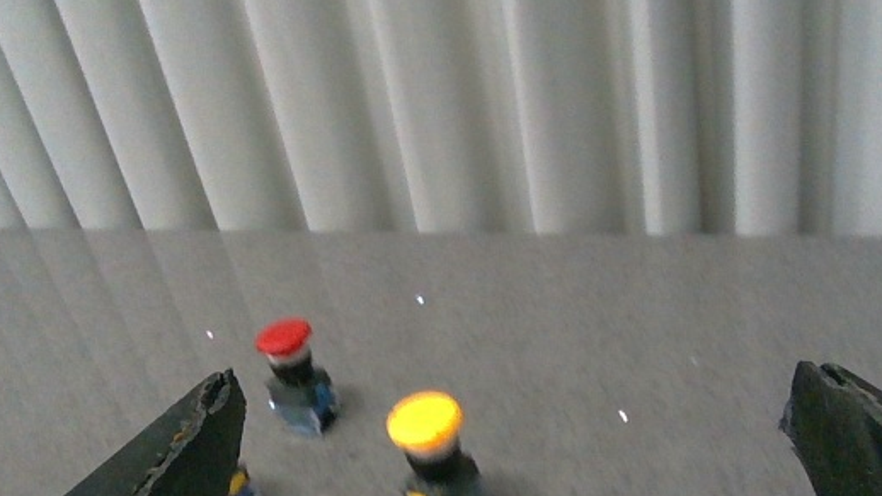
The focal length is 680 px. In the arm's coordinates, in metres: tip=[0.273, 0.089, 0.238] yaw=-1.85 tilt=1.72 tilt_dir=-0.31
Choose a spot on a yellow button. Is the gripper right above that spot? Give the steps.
Yellow button: at (436, 464)
Going straight down, the gripper lands: below the picture
Error right in the picture ≈ -0.045 m
Error up in the picture ≈ 0.190 m
Picture right, in the arm's axes = (cos(yaw), sin(yaw)) = (cos(-1.85), sin(-1.85)) = (-0.276, -0.961)
Picture up, in the arm's axes = (-sin(yaw), cos(yaw)) = (0.961, -0.276)
Move = error right * picture right + error up * picture up = -0.045 * (-0.276, -0.961) + 0.190 * (0.961, -0.276) = (0.195, -0.009) m
Goal = tip + move = (0.273, 0.089) + (0.195, -0.009) = (0.468, 0.080) m
Distance to move = sqrt(0.195^2 + (-0.009)^2) = 0.195 m
Lined up (within 0.02 m)? 0.195 >= 0.02, so no
